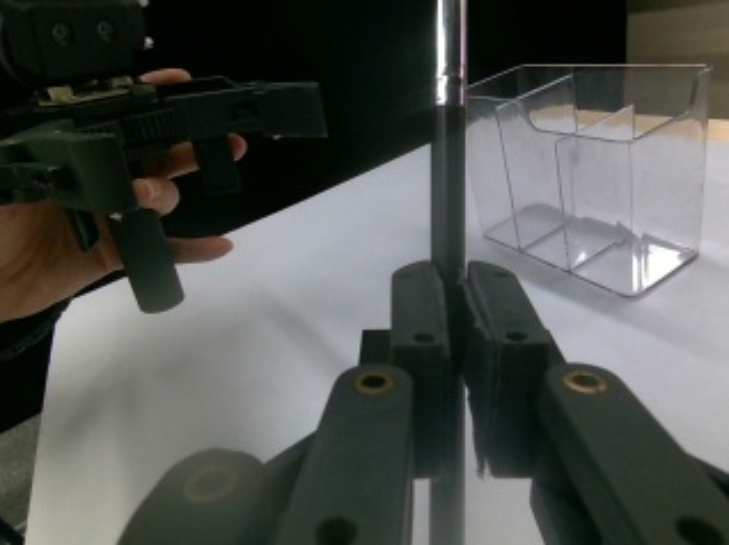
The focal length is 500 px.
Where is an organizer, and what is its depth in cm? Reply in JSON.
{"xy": [590, 161], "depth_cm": 22.8}
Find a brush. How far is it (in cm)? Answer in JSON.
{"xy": [448, 147], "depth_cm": 8.7}
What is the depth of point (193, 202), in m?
0.72
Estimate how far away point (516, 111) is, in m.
0.25
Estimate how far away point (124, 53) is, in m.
0.24
